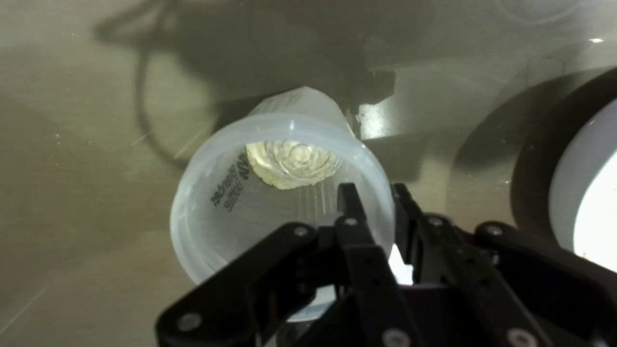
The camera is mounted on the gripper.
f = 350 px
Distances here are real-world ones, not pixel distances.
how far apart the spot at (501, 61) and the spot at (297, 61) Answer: 13.6 centimeters.
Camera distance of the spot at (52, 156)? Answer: 27.0 centimeters.
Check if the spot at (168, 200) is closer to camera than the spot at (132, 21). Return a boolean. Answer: False
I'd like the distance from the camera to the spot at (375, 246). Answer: 10.5 centimeters.
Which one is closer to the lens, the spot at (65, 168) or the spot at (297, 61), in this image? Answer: The spot at (297, 61).
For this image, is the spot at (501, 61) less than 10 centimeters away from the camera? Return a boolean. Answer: False
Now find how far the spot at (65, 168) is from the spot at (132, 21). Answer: 12.9 centimeters.
